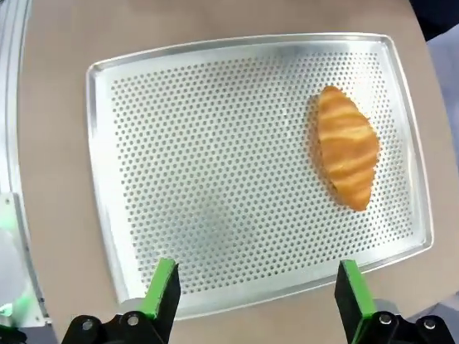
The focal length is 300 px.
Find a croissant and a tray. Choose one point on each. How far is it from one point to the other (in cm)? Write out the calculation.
Croissant: at (347, 144), depth ≈ 30.5 cm
Tray: at (240, 171), depth ≈ 33.1 cm
Difference across the image ≈ 11.7 cm
Depth difference = 33.1 − 30.5 = 2.6 cm
Straight-line distance = √(difference across the image² + depth difference²) = √(11.7² + 2.6²) = 12.0 cm
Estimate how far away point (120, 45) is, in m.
0.314
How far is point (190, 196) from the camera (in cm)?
32.2
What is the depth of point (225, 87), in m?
0.332
